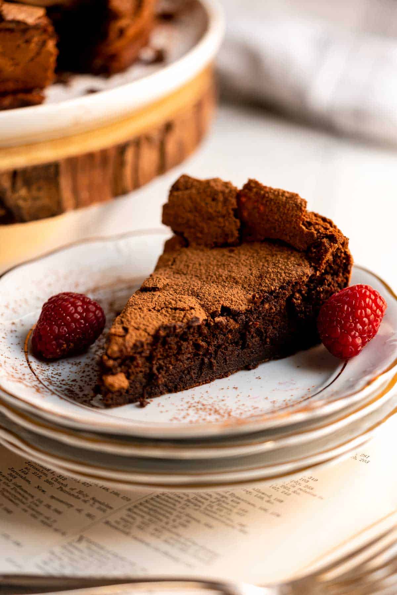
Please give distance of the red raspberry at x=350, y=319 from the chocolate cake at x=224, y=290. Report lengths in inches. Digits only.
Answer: 1.6
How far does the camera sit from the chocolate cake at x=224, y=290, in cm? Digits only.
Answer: 31.2
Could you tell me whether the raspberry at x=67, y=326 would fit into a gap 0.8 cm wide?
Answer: Nope
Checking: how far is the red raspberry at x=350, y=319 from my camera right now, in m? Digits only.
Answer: 0.301
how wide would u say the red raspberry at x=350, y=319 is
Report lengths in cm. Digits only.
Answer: 1.8
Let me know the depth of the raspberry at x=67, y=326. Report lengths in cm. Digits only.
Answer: 30.4
